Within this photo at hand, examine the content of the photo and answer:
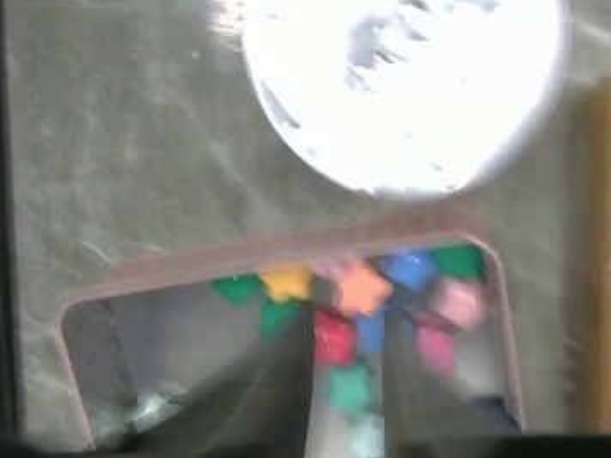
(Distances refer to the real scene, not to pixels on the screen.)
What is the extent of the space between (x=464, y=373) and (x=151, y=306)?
14.5cm

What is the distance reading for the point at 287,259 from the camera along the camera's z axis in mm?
272

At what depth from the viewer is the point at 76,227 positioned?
311 mm

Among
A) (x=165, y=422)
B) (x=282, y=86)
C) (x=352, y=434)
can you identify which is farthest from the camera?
(x=352, y=434)

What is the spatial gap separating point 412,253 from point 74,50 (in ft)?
0.54

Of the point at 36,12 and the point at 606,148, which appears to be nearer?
the point at 606,148

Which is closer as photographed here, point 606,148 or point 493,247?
point 606,148

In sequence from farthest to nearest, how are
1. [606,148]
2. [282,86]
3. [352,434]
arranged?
[352,434] > [606,148] > [282,86]

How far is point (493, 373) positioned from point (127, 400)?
171 millimetres

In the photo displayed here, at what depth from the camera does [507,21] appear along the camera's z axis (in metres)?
0.17

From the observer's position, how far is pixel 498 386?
30.0 centimetres

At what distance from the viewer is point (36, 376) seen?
33.2 centimetres

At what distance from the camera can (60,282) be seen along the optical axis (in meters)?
0.32

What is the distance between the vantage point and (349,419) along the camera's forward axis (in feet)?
1.01

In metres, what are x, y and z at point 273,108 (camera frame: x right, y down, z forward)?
(-0.008, -0.032, 0.184)

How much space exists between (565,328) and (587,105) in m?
0.10

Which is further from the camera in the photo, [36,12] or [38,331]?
[38,331]

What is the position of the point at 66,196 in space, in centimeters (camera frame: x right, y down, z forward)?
(-10.5, -1.4, 30.9)

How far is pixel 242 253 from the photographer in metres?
0.28

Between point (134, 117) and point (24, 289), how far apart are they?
0.10 m

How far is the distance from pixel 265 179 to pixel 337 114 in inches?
4.53

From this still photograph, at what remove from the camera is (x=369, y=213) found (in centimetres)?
29.1

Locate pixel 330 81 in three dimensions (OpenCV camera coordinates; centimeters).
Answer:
(0.7, -3.9, 18.0)
